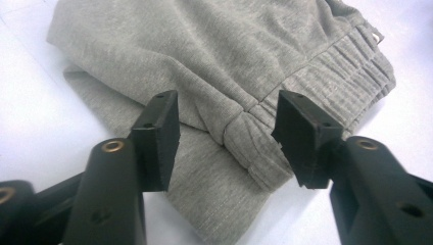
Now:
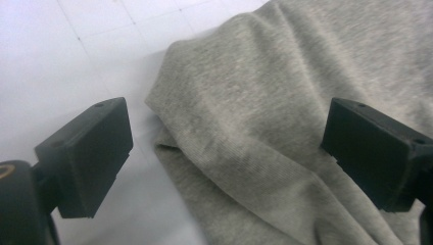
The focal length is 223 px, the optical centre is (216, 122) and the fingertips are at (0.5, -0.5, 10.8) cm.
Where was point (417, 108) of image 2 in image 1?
[264, 12]
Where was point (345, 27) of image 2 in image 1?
out of view
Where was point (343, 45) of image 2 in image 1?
out of view
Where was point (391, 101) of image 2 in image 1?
[244, 11]
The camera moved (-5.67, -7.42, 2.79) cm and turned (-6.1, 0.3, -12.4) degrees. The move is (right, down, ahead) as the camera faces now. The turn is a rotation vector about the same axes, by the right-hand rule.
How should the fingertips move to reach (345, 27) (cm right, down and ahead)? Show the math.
Match in image 1: out of view, so can't triangulate
Estimated depth ≈ 12.0 cm
Right of the camera = (x - centre x) * depth / focal length = (345 - 216) * 12.0 / 223 = 6.9 cm
Down from the camera = (y - centre y) * depth / focal length = (27 - 122) * 12.0 / 223 = -5.1 cm
From the fingertips = (right, down, depth) - fingertips = (6.9, -5.1, 12.0) - (0.5, -0.5, 10.8) = (6.4, -4.6, 1.2) cm
Would closing now pinch that exact spot? no
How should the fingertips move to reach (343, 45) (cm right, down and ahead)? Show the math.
Match in image 1: out of view, so can't triangulate
Estimated depth ≈ 11.7 cm
Right of the camera = (x - centre x) * depth / focal length = (343 - 216) * 11.7 / 223 = 6.7 cm
Down from the camera = (y - centre y) * depth / focal length = (45 - 122) * 11.7 / 223 = -4.0 cm
From the fingertips = (right, down, depth) - fingertips = (6.7, -4.0, 11.7) - (0.5, -0.5, 10.8) = (6.2, -3.5, 0.9) cm
Would closing now pinch that exact spot? no
